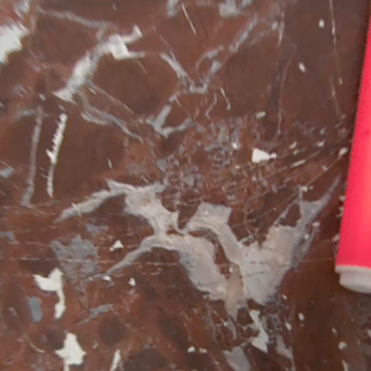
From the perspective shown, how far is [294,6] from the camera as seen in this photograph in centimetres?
18.0

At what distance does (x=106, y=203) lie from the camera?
0.546 feet

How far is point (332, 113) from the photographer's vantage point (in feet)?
0.549

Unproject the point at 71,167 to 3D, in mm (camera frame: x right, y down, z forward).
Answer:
(-45, -6, 171)

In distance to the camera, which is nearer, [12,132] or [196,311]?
[196,311]

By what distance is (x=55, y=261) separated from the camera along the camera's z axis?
163mm

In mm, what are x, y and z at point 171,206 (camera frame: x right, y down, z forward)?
(-6, 7, 164)

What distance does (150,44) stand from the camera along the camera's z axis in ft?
0.596

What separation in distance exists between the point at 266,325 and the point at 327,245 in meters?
0.033

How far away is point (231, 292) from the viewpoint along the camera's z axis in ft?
0.506

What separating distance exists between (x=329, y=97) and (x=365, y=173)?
34 mm

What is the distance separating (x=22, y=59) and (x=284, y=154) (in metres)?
0.114

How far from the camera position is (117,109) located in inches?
6.92

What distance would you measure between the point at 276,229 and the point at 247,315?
0.030 metres

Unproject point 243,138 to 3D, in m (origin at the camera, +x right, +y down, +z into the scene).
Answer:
(0.021, -0.016, 0.168)

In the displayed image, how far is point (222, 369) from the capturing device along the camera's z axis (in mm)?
148

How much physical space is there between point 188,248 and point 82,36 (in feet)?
0.313

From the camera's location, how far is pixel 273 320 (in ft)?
0.494

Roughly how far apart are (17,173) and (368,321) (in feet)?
0.450
